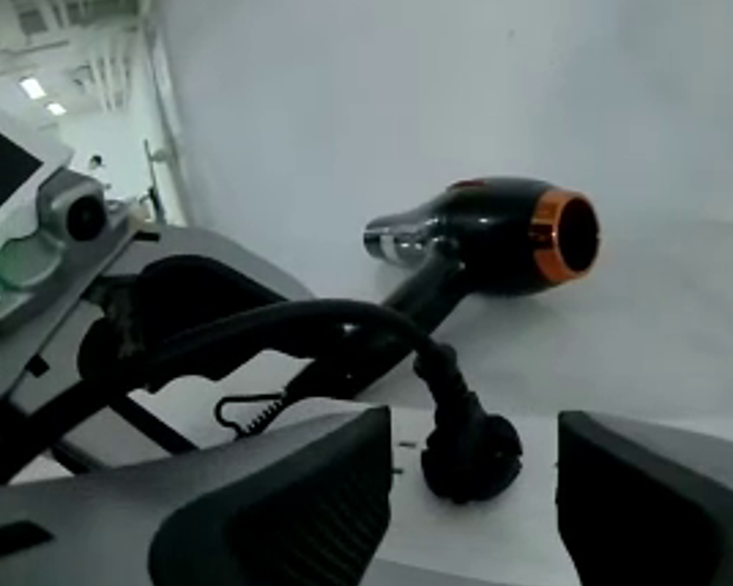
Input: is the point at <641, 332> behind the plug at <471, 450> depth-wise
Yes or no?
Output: yes
